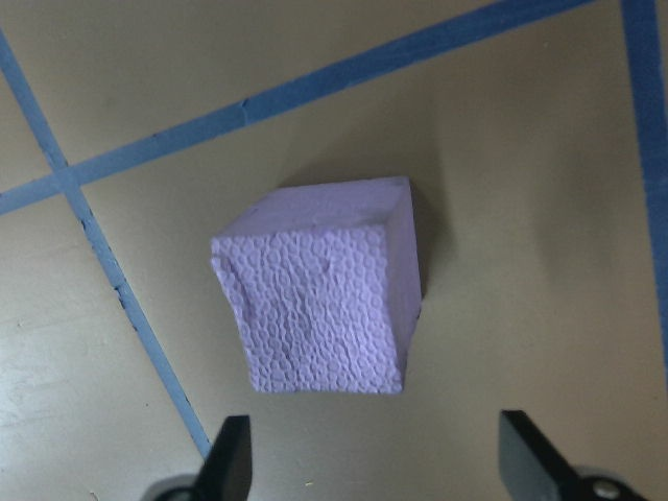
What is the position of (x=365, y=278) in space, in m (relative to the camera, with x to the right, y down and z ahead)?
(0.008, 0.008, 0.141)

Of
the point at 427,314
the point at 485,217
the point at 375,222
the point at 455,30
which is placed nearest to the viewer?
the point at 375,222

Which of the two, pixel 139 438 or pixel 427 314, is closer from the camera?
pixel 427 314

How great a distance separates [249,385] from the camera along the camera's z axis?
0.817ft

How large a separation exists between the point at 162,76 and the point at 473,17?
0.121 metres

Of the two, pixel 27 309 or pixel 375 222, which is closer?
pixel 375 222

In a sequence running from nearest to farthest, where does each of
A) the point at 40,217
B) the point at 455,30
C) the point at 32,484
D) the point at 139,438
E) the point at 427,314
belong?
1. the point at 455,30
2. the point at 427,314
3. the point at 40,217
4. the point at 139,438
5. the point at 32,484

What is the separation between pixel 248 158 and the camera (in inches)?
7.87

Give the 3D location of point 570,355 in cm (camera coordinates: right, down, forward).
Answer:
(9.9, 4.5, 20.5)

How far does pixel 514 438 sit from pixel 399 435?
0.115m

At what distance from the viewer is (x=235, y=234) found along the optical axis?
0.147m

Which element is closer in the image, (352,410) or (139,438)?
(352,410)

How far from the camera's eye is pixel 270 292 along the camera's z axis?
14.9 cm

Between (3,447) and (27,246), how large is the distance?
0.160m

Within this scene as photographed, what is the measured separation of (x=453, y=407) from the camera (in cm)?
22.8

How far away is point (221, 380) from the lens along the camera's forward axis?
251mm

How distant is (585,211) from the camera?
18.1 centimetres

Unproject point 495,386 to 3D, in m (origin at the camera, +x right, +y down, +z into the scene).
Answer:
(0.071, 0.062, 0.219)

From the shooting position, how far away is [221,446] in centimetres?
12.8

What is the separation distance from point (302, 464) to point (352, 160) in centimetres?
17.1

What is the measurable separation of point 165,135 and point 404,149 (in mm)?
100

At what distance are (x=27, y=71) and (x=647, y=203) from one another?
0.254m

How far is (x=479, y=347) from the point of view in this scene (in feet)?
0.697
